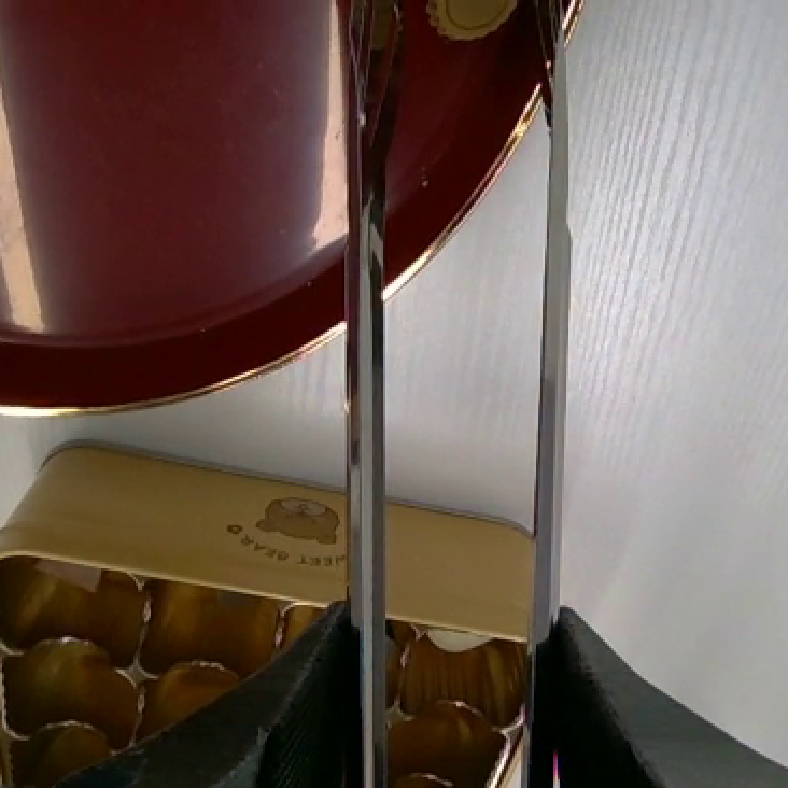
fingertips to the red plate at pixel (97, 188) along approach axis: 134 mm.
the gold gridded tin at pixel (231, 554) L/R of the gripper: Left.
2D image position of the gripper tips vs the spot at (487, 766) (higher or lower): Higher.
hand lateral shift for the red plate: 99 mm to the left.
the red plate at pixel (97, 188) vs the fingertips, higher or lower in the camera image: Higher.
